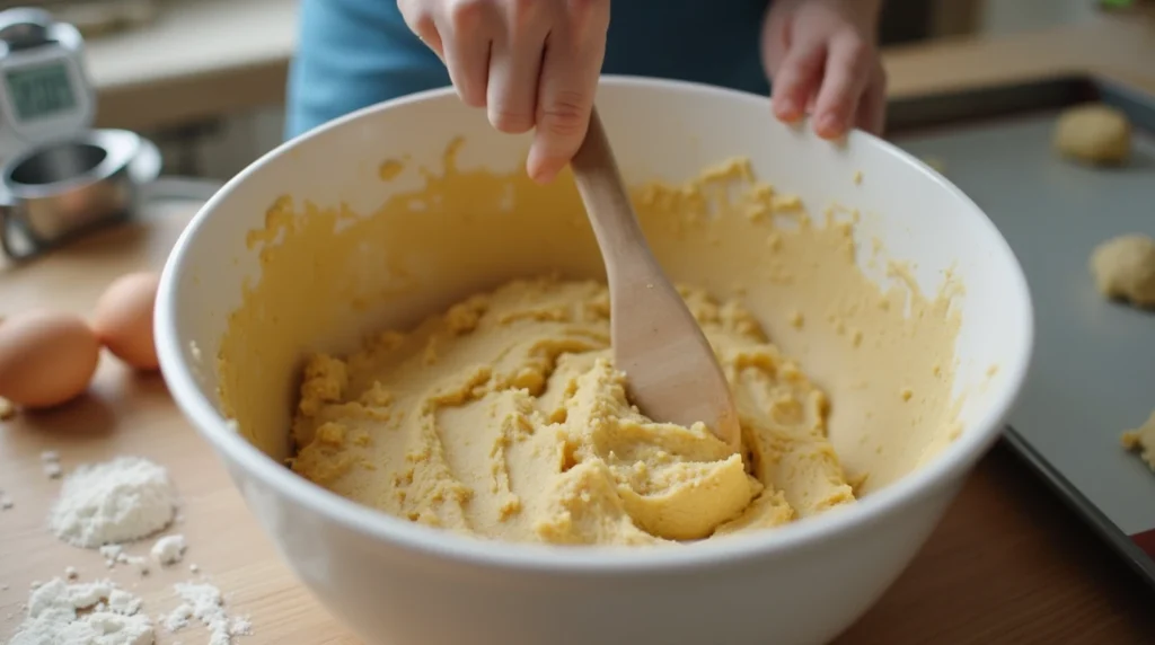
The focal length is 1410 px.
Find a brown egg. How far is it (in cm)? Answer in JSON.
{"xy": [129, 318], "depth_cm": 63.8}
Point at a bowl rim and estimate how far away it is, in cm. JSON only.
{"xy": [549, 553], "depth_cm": 40.8}
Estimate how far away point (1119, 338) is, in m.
0.68
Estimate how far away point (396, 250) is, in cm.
65.2
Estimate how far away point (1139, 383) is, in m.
0.65
